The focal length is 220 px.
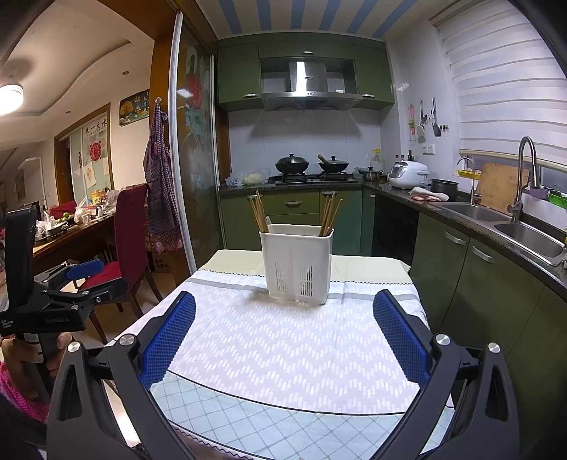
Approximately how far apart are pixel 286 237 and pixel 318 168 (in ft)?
6.778

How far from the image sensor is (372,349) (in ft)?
1.019

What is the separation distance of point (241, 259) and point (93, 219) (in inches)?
70.39

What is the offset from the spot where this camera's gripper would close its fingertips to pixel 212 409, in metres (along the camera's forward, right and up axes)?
(0.090, -0.097, -0.209)

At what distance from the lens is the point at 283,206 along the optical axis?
191.0cm

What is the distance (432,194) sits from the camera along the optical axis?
1005mm

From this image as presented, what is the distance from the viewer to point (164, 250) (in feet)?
4.679

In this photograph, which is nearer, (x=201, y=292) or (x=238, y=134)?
(x=201, y=292)

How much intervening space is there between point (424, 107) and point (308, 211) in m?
1.477

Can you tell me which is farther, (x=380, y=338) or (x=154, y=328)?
(x=380, y=338)

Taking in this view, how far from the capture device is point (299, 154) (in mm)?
2266

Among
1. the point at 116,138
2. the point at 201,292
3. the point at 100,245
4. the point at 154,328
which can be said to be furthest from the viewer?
the point at 116,138

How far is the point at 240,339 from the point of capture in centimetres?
36.5

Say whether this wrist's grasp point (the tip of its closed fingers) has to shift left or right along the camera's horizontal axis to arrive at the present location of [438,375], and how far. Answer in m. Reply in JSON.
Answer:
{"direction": "right", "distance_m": 0.052}

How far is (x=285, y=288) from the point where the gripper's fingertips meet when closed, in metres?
0.347

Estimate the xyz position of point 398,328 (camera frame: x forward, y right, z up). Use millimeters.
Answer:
(83, 54, -44)

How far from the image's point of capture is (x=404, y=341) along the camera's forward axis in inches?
3.00

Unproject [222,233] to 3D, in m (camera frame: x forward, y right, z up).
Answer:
(2.005, -0.559, 0.010)

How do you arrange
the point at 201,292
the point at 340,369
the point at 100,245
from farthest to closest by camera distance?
the point at 100,245 > the point at 201,292 > the point at 340,369

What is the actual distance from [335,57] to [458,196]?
5.556 feet

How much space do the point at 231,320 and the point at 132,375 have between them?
1.286ft

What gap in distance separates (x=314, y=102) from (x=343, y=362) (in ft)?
7.100

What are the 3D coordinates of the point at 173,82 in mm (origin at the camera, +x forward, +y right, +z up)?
(907, -613, 863)

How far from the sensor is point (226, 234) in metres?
2.017

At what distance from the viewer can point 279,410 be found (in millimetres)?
222

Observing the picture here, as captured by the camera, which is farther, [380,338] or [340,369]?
[380,338]

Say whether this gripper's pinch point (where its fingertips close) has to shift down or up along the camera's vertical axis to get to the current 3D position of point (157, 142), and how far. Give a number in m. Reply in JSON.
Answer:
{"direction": "up", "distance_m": 0.639}
